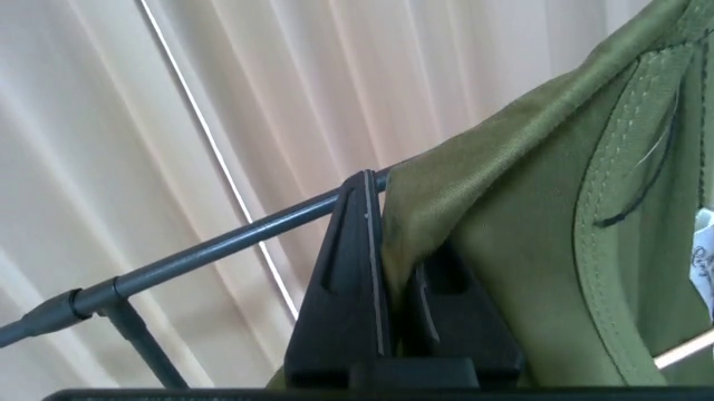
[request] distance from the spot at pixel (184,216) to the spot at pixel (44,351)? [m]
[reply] 0.388
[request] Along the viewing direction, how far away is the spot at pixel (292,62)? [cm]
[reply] 54.1
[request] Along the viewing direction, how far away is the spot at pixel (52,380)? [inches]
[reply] 25.9
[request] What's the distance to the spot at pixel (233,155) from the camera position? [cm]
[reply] 57.9
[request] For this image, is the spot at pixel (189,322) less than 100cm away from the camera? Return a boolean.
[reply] True
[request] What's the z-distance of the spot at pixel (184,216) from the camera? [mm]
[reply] 583
